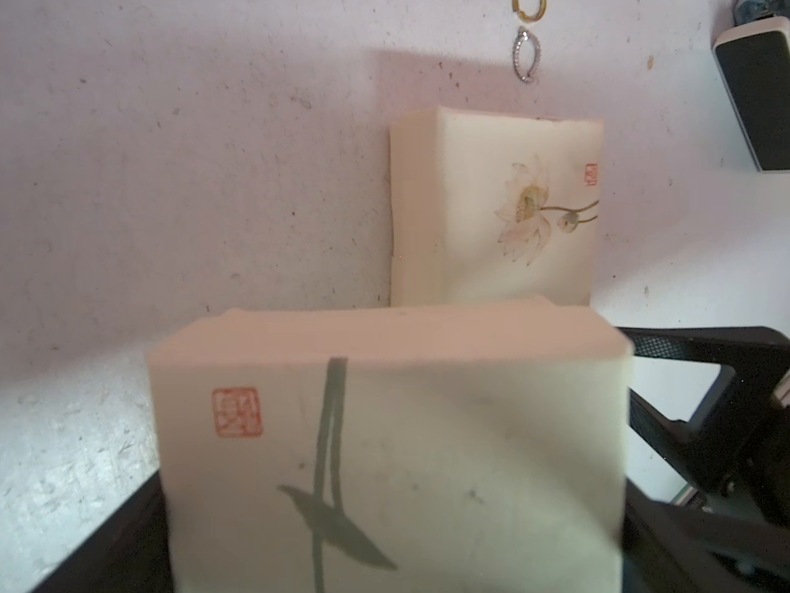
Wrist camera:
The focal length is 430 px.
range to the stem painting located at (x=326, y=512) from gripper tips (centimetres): 2.5
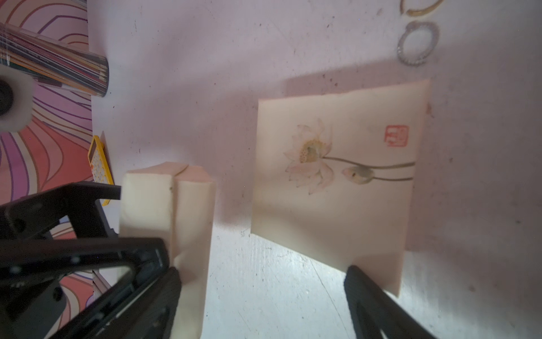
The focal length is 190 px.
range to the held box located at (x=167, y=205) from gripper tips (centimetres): 6.0
